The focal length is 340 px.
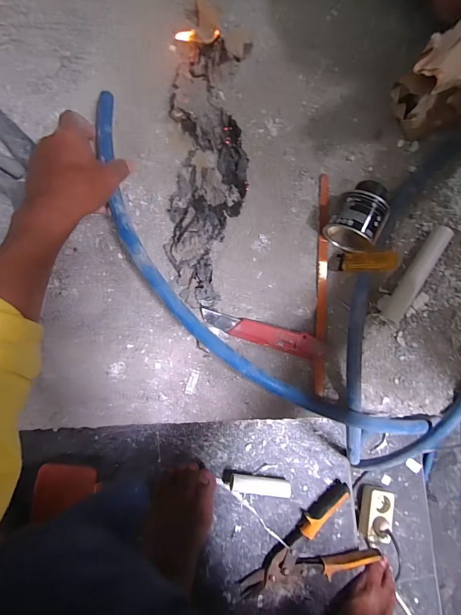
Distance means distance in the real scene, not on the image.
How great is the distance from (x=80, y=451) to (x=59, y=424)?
14.6 cm

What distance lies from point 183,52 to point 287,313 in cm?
38.3

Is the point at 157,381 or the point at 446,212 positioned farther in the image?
the point at 446,212

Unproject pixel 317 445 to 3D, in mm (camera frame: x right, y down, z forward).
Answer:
(155, 246, 597)

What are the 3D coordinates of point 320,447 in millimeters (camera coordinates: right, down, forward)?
(160, 250, 598)

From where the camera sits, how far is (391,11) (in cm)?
47.7

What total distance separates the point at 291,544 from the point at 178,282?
484 mm

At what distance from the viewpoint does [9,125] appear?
412 mm

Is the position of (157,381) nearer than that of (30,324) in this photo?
No

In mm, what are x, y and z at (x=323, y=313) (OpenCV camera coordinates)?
(125, 8, 451)

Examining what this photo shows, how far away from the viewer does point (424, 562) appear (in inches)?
32.15

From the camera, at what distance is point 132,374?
42.0cm

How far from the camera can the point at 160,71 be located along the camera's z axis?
0.455m

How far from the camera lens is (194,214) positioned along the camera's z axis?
0.432 metres

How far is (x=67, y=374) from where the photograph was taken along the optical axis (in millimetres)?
417

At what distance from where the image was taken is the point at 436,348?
471 millimetres

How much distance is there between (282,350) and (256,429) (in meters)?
0.213

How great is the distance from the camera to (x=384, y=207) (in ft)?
1.351

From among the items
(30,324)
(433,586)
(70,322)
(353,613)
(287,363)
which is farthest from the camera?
(433,586)

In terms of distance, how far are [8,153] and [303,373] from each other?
0.477 meters

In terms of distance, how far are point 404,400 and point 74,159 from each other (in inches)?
19.60

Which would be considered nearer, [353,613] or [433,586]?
[353,613]

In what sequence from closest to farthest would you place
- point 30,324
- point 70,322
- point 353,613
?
point 30,324, point 70,322, point 353,613
